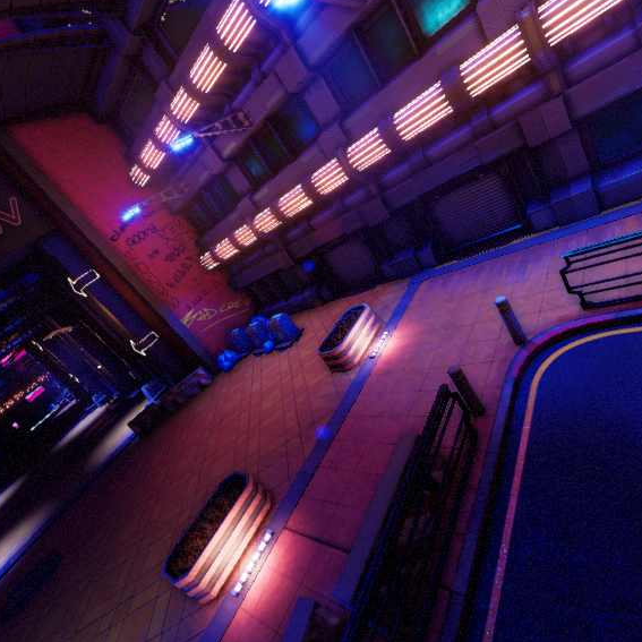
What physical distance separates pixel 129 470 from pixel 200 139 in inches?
522

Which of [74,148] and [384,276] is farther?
[74,148]

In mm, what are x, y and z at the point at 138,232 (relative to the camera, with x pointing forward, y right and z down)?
(16353, -8223, -3930)

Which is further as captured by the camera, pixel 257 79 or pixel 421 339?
pixel 257 79

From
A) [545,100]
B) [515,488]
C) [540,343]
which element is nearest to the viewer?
[515,488]

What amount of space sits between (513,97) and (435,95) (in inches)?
74.2

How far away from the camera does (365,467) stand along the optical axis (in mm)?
6935

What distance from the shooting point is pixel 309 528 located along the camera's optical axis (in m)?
6.50

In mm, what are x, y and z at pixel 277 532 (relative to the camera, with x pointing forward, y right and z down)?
(6828, -843, 4122)

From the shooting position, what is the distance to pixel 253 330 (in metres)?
15.9

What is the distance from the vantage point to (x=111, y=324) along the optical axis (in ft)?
60.4

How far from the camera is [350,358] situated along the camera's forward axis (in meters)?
10.1

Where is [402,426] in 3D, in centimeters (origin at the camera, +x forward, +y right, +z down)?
(725, 163, 214)

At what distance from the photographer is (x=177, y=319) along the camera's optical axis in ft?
54.4

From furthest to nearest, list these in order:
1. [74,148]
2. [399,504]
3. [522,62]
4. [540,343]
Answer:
[74,148]
[522,62]
[540,343]
[399,504]

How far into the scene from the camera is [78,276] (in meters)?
16.2

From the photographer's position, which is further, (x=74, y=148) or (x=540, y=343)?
(x=74, y=148)

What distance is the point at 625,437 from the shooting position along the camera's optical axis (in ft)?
16.1

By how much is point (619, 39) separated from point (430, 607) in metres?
10.8

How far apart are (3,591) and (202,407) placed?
8900 millimetres

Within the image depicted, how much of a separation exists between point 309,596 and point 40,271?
2030 centimetres

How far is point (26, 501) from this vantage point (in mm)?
19833

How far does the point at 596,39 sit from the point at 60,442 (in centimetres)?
3659
